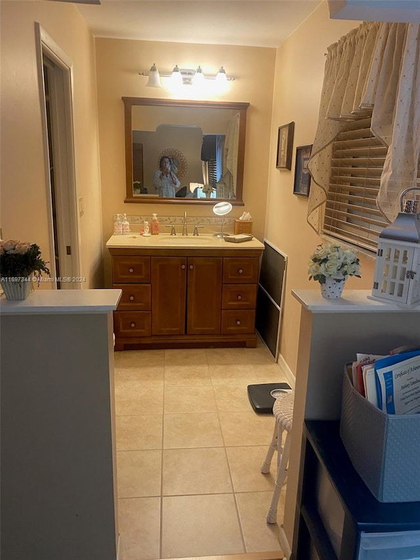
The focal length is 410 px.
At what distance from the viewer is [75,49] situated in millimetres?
2730

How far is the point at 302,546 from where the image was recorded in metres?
1.50

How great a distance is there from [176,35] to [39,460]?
125 inches

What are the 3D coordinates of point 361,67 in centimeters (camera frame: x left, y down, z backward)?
(-63, -89, -173)

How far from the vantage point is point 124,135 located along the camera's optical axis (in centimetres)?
363

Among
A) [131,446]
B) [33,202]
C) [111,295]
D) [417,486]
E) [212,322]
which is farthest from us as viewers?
[212,322]

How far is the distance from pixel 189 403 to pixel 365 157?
1.84 m

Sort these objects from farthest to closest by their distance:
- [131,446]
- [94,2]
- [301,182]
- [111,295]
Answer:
[301,182]
[131,446]
[111,295]
[94,2]

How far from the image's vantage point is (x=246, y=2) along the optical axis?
8.49ft

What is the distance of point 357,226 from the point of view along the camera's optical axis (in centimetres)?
204

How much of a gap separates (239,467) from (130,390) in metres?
1.02

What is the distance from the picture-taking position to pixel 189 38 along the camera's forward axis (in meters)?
3.35

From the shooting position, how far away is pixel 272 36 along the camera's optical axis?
3.23 metres

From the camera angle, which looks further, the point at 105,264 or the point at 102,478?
the point at 105,264

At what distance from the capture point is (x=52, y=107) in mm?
2533

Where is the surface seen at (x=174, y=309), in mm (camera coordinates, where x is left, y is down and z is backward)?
(298, 246, -3451)

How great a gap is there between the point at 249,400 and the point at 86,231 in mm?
1687

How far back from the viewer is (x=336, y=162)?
88.0 inches

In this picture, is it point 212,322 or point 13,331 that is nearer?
point 13,331

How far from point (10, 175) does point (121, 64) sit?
93.4 inches

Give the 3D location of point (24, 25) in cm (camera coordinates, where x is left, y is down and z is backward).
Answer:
(76, -104, -169)

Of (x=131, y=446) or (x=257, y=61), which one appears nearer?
(x=131, y=446)

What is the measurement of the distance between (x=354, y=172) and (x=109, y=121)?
7.71 feet
